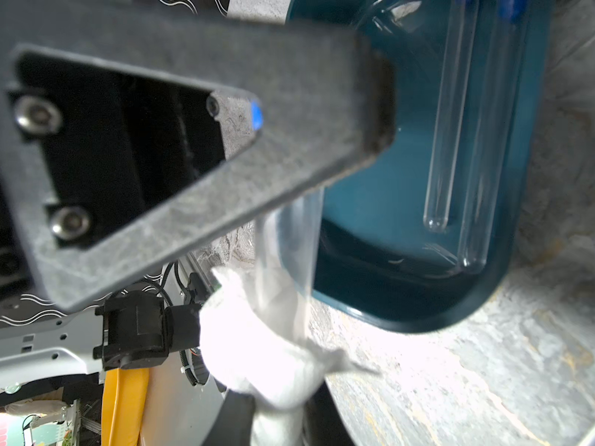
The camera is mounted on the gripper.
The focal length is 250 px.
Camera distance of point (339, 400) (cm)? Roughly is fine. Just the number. 22
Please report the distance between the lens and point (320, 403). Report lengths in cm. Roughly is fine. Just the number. 7
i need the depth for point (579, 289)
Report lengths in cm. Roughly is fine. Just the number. 13
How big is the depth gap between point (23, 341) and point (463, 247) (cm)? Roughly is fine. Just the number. 9
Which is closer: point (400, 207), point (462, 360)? point (462, 360)
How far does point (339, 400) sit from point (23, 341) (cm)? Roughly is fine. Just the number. 33
